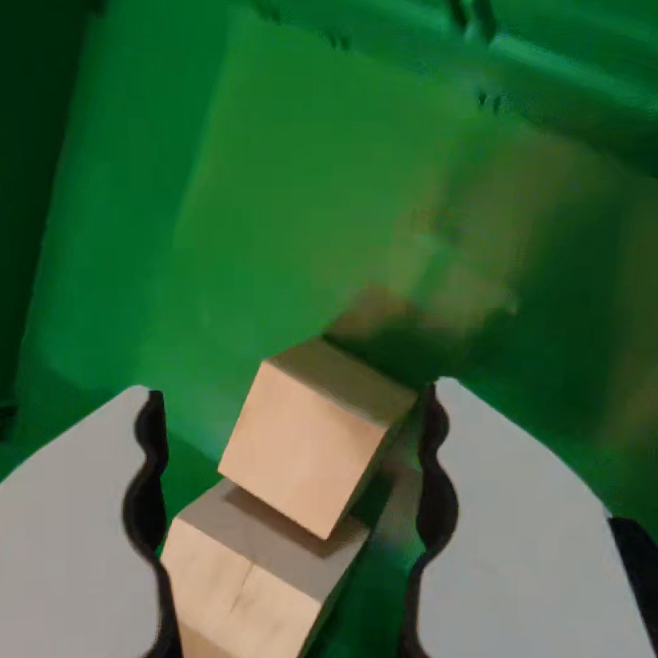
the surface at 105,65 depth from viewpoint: 9 inches.
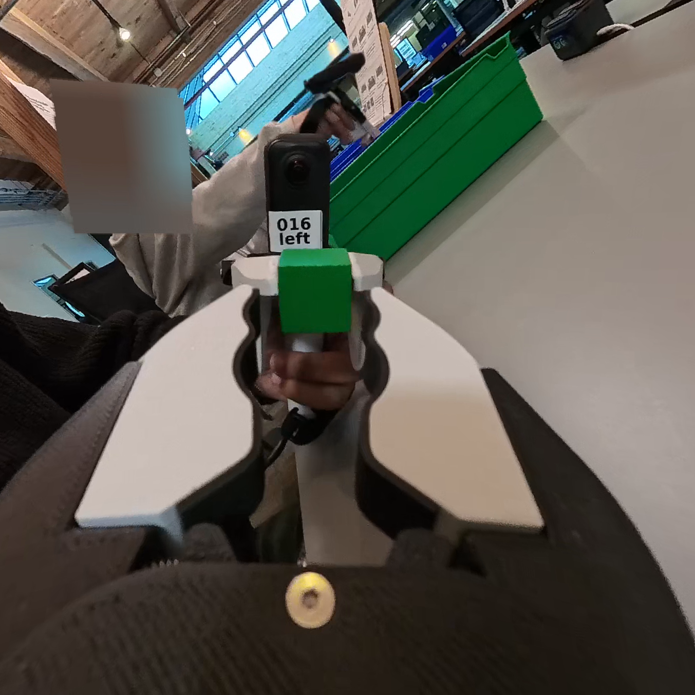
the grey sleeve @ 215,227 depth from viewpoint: 30 inches.
